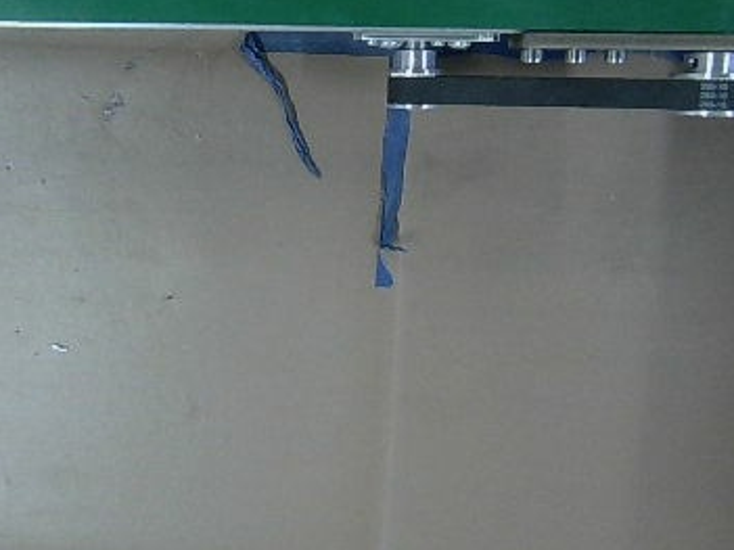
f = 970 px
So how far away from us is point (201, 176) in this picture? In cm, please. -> 40.6cm.
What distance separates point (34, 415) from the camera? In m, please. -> 0.425m.
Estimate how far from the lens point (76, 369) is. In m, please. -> 0.422m.
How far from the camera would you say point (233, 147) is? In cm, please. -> 40.4cm.
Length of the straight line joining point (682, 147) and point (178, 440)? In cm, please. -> 25.0cm.
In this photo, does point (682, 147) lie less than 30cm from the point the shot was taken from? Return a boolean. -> False
